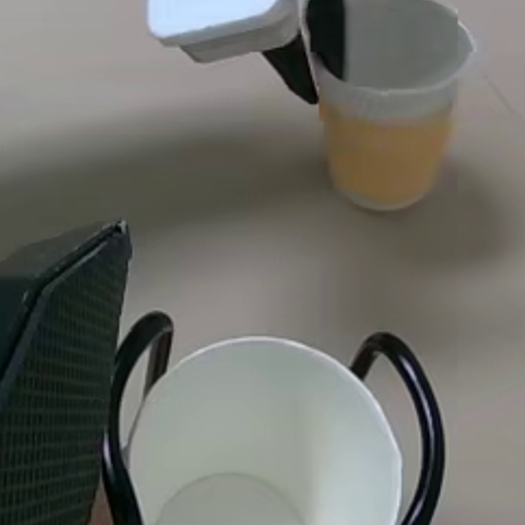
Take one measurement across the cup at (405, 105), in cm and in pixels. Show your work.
True size ≈ 6.4 cm
Opposite edges: (318, 83), (455, 118)
Apparent size = √((455 - 318)² + (118 - 83)²) = 141 px
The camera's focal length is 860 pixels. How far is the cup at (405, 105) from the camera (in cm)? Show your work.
Distance = focal length · true size / apparent size = 860 · 6.4 / 141 = 39.0 cm
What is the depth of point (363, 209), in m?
0.425
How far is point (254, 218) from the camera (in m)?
0.410
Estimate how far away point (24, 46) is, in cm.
45.5
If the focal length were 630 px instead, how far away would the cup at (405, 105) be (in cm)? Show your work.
Distance = focal length · true size / apparent size = 630 · 6.4 / 141 = 28.6 cm
